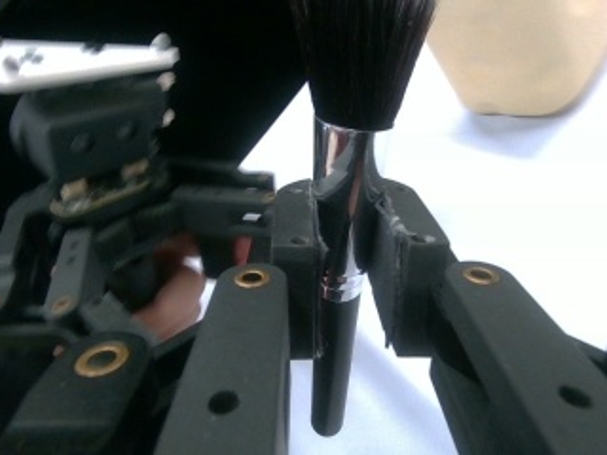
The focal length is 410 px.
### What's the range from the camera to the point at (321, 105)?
~3.5 inches

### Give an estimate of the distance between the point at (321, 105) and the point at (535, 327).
~2.3 inches

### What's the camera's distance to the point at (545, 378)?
~2.0 inches

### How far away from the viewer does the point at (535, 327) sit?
~2.4 inches

